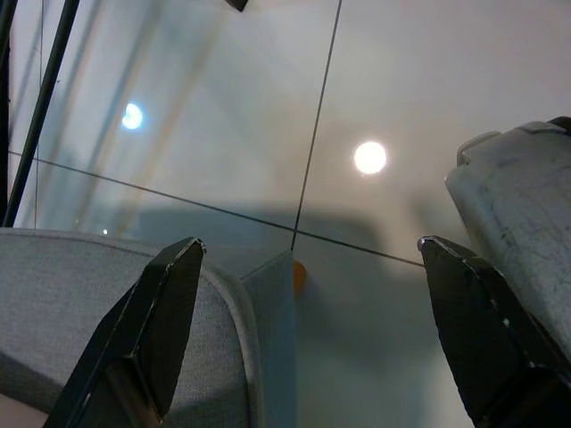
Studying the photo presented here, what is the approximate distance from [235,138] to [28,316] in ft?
1.364

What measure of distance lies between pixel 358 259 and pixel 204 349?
361mm

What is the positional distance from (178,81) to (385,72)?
35.8cm

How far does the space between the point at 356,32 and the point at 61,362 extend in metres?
0.515

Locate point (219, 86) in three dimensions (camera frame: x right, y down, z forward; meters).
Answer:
(-0.114, -0.213, 0.604)

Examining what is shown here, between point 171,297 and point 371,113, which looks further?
point 371,113

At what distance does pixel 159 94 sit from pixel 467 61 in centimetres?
50.4

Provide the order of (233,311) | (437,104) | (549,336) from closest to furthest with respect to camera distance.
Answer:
(549,336)
(233,311)
(437,104)

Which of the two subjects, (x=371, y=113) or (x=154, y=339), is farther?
(x=371, y=113)

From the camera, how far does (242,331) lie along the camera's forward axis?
0.640ft

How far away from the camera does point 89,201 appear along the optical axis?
0.723 meters

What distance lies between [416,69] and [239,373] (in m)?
0.449

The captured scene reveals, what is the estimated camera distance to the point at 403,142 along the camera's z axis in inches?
19.49

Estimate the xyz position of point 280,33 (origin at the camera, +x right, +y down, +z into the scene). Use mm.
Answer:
(-12, -280, 561)

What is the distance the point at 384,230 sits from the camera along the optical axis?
50.8 centimetres

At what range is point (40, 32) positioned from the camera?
0.749 m

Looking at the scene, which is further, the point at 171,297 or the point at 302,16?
the point at 302,16

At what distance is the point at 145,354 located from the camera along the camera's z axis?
7.0 cm

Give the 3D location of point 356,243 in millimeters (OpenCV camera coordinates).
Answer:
(98, 44, 525)

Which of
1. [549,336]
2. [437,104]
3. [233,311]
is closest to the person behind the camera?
[549,336]

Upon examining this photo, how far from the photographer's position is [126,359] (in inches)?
2.59

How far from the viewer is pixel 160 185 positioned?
0.656 meters

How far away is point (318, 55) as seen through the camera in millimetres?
539
